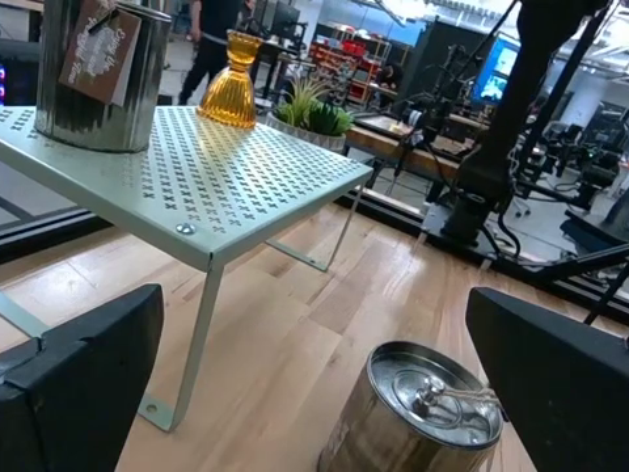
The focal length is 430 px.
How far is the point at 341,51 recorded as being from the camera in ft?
9.812

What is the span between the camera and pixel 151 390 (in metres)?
0.281

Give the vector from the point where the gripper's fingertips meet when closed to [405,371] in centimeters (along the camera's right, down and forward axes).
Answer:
(5.2, 5.9, 14.1)

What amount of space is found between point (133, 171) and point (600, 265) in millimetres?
702

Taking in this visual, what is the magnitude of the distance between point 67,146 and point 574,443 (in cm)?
28.8

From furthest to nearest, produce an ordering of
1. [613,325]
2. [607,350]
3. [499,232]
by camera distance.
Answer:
1. [499,232]
2. [613,325]
3. [607,350]

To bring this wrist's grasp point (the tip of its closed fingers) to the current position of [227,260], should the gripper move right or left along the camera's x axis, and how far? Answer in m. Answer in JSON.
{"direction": "left", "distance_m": 0.045}

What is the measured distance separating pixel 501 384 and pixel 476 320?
16 mm

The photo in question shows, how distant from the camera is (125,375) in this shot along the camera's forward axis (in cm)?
8.4

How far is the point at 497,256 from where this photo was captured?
0.727 metres

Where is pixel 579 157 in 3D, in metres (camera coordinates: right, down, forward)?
(1.509, -0.445, 2.545)

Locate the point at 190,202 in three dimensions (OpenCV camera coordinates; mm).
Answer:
(-72, -19, 240)

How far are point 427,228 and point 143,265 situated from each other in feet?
1.650

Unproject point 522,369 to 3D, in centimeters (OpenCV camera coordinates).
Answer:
(4.3, 2.8, 9.1)

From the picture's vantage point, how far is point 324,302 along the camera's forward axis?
460 mm

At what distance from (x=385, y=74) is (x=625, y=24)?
1608 millimetres

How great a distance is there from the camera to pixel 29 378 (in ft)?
0.191

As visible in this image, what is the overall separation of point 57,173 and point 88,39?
3.03 inches

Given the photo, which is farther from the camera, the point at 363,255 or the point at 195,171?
the point at 363,255

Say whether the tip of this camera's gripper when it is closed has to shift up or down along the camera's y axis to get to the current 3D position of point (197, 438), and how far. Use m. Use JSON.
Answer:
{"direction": "down", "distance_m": 0.107}

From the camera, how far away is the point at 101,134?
10.26 inches

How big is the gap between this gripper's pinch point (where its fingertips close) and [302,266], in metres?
0.408

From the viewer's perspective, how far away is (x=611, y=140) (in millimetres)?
2837

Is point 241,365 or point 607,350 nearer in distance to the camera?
point 607,350

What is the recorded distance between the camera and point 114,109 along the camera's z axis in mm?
257

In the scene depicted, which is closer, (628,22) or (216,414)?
(216,414)

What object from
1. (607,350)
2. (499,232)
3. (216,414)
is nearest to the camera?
(607,350)
